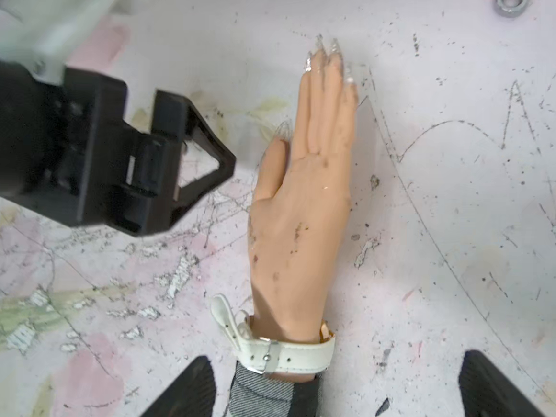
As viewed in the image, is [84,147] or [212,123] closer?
[84,147]

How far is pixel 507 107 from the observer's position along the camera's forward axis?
20.3cm

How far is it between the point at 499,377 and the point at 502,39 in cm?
23.8

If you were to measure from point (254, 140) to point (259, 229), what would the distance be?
8.8cm

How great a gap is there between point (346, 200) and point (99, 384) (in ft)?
0.758

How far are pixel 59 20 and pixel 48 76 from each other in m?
0.027

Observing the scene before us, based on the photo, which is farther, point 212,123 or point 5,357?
point 5,357

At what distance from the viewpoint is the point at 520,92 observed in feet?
0.659

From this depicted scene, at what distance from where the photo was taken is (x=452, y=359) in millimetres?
192

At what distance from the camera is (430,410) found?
0.632 ft

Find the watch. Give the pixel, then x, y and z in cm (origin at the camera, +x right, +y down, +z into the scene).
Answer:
(276,351), at (0.1, 7.3, 18.6)

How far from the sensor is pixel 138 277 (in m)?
0.283

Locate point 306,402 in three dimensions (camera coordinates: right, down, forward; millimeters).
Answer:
(18, 101, 187)

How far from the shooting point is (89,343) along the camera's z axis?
0.288 metres

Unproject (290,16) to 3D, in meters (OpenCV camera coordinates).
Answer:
(0.012, -0.159, 0.279)

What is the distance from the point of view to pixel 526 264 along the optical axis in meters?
0.184

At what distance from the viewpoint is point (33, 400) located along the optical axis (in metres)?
0.296

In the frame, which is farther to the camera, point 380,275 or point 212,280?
point 212,280
